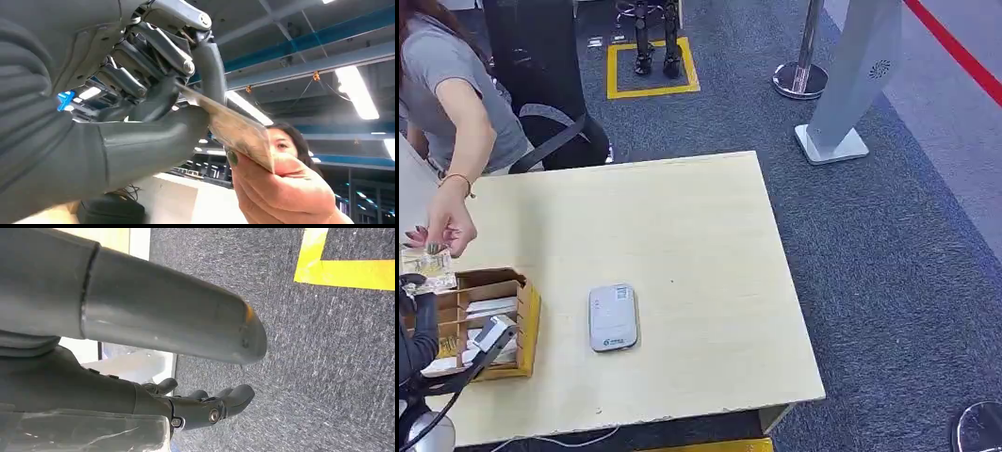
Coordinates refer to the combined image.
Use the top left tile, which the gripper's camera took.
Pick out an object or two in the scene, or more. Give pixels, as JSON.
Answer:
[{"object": "card", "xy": [232, 131]}]

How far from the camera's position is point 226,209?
0.431 meters
